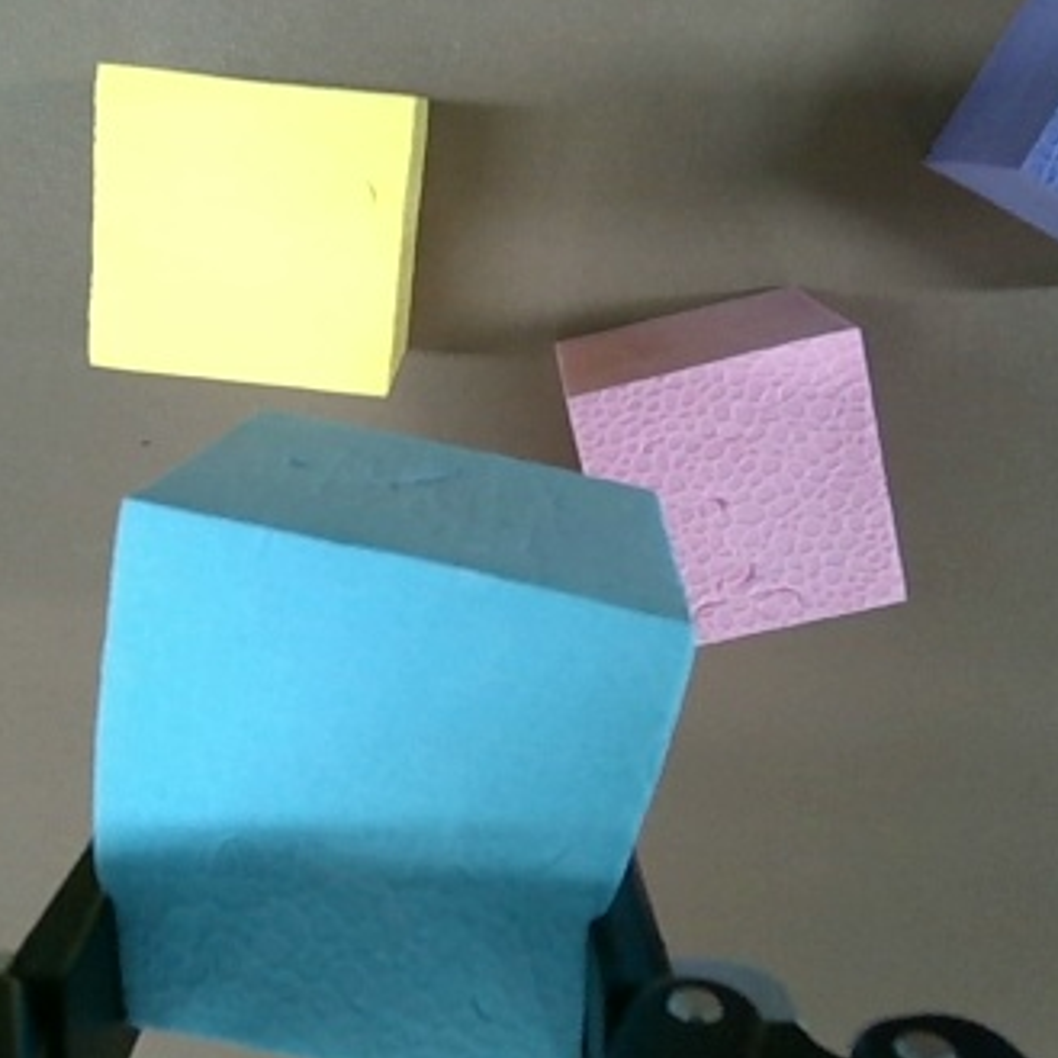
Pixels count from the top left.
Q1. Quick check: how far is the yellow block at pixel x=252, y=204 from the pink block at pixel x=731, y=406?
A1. approximately 103 mm

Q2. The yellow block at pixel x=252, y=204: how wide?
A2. approximately 63 mm

